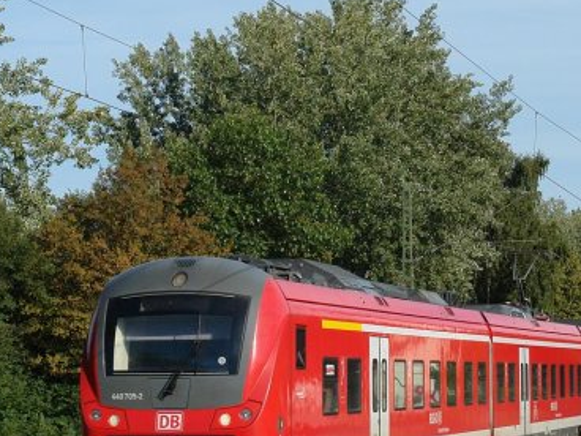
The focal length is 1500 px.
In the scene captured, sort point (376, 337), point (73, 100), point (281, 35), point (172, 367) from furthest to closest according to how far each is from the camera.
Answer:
1. point (281, 35)
2. point (73, 100)
3. point (376, 337)
4. point (172, 367)

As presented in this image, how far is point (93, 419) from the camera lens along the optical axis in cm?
1703

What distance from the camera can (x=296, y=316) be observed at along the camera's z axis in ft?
57.5

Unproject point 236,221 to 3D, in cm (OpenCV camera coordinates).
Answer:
(-184, 13, 5119)

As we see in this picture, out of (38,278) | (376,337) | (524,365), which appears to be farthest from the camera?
(38,278)

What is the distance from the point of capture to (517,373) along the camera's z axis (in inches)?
1111

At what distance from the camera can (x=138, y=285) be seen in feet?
57.4

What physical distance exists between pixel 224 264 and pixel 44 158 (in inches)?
752

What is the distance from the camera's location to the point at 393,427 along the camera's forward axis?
69.1ft

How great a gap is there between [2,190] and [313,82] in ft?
83.8

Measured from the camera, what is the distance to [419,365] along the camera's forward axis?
874 inches

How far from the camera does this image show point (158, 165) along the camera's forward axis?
144 feet

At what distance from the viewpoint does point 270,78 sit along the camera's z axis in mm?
60071

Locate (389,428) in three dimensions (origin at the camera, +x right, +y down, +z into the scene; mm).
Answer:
(1371, 2924, 20858)

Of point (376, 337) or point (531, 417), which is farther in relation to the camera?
point (531, 417)

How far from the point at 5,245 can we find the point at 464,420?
31237mm

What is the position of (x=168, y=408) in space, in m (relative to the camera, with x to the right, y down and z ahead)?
(-1.35, 2.10, 16.75)

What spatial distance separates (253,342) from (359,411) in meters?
3.41

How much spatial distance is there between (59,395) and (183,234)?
650 centimetres

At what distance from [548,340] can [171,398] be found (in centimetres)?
1570

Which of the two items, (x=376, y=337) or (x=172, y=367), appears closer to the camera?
(x=172, y=367)

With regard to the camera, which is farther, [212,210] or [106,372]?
[212,210]

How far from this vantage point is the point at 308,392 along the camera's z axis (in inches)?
699
